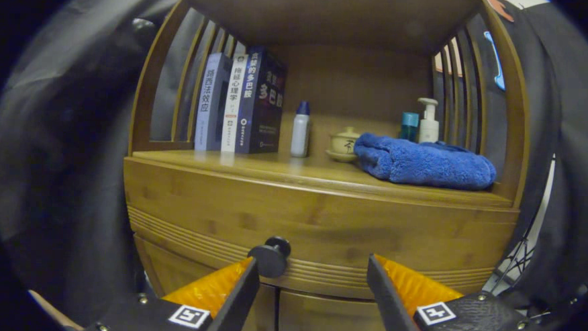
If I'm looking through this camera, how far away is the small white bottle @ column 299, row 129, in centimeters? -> Roughly 46.4 centimeters.
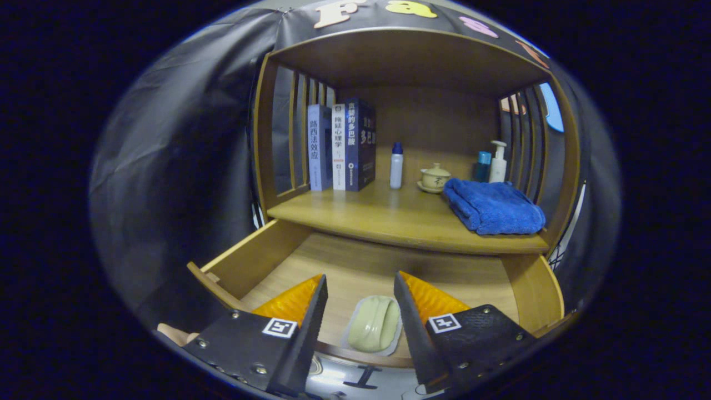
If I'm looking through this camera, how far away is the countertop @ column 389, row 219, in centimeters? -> Roughly 29.2 centimeters.
